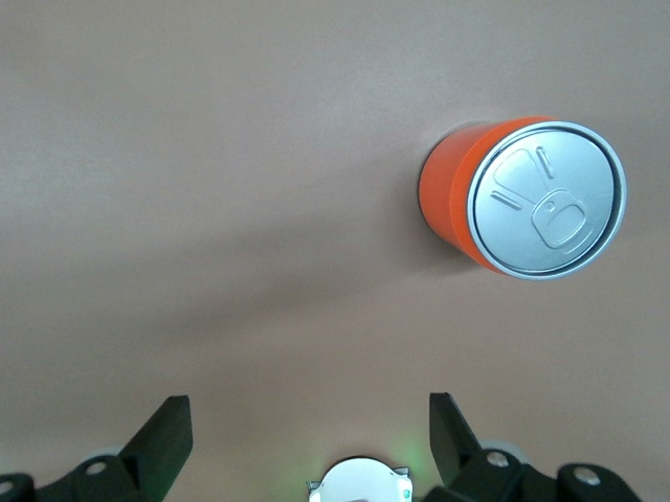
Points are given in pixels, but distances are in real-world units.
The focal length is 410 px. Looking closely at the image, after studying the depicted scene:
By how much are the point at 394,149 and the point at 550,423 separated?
0.553m

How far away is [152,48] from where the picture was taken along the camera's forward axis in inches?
22.08

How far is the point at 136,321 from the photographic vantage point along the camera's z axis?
659 mm

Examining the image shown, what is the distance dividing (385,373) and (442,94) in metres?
0.451

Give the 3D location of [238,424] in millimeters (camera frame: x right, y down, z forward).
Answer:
(-174, 301, 707)

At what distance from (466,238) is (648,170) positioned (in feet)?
1.255

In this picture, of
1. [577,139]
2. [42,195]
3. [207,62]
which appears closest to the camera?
[577,139]

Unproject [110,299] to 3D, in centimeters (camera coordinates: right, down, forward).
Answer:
(-36.6, 7.6, 64.9)

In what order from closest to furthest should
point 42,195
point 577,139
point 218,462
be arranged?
point 577,139 → point 42,195 → point 218,462

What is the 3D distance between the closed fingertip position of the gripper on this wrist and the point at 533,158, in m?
0.352

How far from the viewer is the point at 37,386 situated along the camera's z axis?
2.250ft

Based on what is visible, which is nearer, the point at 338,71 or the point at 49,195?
the point at 338,71

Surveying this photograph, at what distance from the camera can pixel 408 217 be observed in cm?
62.1

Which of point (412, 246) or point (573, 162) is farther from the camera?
point (412, 246)

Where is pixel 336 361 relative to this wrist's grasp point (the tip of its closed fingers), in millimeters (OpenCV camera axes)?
(9, 123, 516)

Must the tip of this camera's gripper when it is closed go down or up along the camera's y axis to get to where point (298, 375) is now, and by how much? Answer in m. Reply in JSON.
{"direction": "down", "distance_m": 0.149}

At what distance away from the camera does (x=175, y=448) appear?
0.443ft

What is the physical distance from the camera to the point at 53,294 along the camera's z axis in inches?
25.42

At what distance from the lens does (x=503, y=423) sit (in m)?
0.711

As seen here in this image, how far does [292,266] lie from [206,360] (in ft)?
0.725

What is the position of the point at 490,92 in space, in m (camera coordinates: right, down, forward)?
(0.220, -0.230, 0.579)

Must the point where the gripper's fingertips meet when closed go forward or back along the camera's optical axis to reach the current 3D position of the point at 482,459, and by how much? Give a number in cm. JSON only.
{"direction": "back", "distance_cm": 5.6}

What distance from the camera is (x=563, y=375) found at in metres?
0.689

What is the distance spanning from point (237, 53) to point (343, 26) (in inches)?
6.04

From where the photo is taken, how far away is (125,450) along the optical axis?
0.413ft

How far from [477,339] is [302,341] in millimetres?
292
